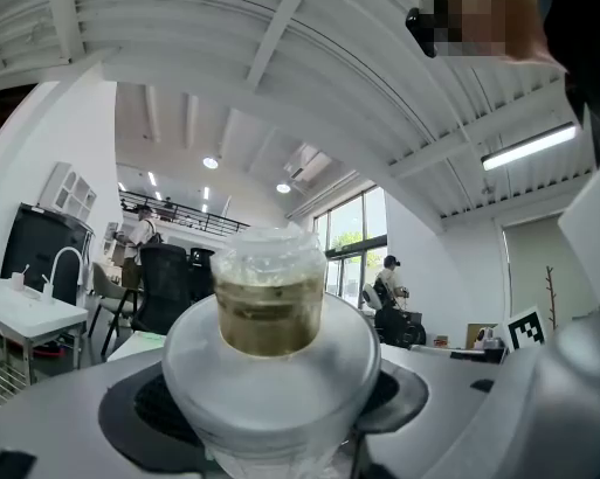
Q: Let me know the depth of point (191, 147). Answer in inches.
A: That's 229.6 inches.
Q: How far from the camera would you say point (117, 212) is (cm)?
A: I'd estimate 272.8 centimetres.
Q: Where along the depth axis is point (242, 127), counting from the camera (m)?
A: Close to 5.087 metres.
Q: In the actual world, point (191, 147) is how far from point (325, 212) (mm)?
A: Approximately 5919 millimetres.
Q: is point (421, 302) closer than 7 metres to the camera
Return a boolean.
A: true
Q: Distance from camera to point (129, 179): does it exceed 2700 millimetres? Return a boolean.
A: true
